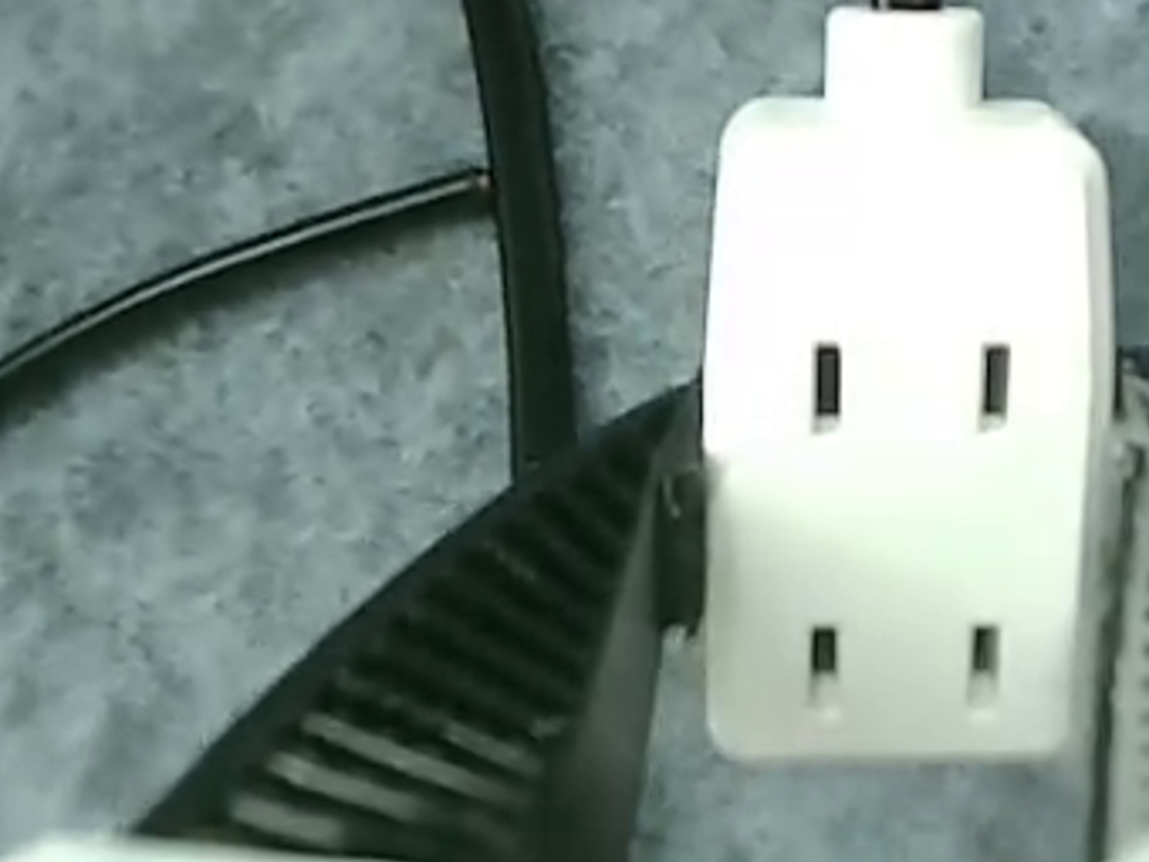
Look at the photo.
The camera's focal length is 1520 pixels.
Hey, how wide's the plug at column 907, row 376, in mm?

Roughly 30 mm.

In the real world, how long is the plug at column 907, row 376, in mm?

Roughly 57 mm.

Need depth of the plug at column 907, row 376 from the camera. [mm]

Roughly 113 mm.

